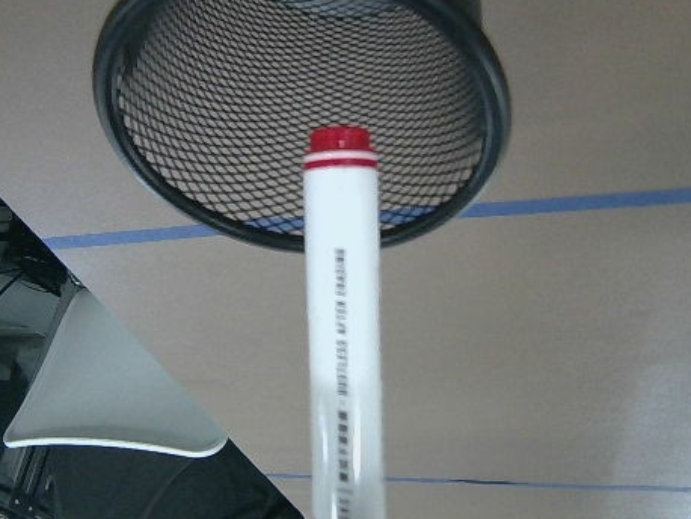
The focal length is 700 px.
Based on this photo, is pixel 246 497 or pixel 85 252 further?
pixel 246 497

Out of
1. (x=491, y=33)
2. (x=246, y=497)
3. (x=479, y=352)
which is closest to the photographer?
(x=491, y=33)

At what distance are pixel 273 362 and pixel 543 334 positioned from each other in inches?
7.09

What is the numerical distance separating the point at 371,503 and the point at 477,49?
8.7 cm

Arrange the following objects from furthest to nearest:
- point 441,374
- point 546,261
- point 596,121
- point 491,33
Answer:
point 441,374 → point 546,261 → point 596,121 → point 491,33

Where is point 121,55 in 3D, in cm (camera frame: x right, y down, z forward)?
(-4.7, -4.3, 14.3)

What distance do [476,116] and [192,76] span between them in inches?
3.30

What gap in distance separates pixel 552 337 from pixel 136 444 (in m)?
0.659

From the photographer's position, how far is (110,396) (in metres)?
0.980

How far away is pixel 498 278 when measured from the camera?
1.238 feet

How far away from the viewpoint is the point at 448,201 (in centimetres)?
17.4

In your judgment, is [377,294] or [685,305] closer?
[377,294]

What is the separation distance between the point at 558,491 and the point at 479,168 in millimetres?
569

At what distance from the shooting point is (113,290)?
423mm

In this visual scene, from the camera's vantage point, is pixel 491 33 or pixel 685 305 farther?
pixel 685 305

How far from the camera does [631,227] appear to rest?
0.332m

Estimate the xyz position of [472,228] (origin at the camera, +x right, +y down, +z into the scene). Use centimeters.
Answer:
(6.1, -1.5, 34.4)

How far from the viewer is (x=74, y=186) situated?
1.123 feet

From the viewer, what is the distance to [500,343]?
0.435 m

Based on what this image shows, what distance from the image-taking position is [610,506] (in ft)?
2.216

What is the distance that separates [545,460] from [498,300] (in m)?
0.256

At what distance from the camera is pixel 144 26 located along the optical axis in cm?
14.1

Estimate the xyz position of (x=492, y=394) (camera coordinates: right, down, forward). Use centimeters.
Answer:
(10.2, 9.4, 49.7)
